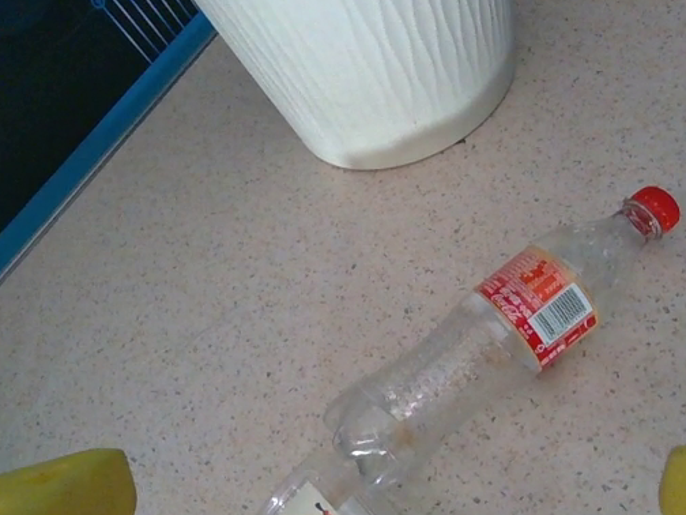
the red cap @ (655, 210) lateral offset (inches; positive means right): +6
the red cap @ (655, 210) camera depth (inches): 12
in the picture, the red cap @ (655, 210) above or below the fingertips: above
